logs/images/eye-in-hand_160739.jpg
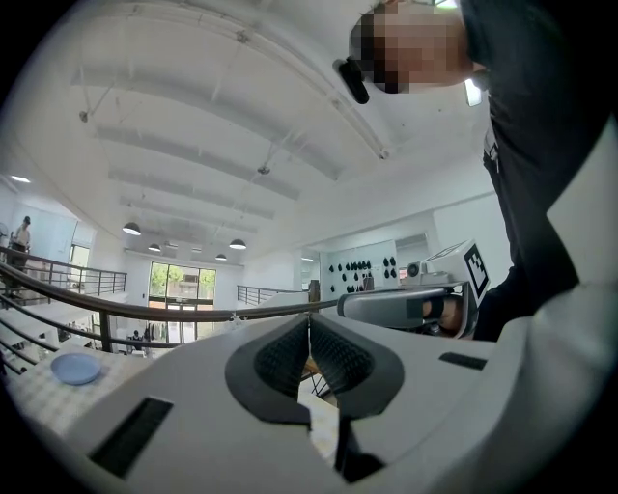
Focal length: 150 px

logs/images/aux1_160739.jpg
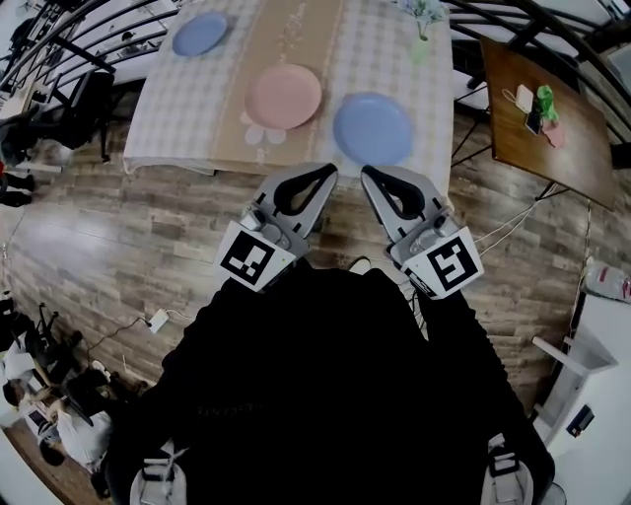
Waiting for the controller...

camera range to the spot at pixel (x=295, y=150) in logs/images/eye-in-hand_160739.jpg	2.47 m
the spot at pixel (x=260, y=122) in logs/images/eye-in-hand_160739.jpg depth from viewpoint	1.97 m
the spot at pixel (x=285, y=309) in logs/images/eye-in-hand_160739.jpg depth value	1.21 m
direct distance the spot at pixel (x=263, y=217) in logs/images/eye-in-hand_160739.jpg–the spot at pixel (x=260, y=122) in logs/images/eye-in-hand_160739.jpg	3.32 m
